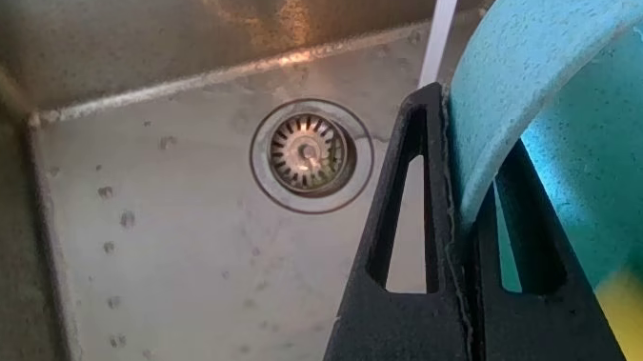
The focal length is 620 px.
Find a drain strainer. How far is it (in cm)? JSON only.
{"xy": [311, 147], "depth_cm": 58.5}
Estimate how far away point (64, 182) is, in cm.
52.9
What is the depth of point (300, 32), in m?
0.583
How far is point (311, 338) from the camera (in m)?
0.521
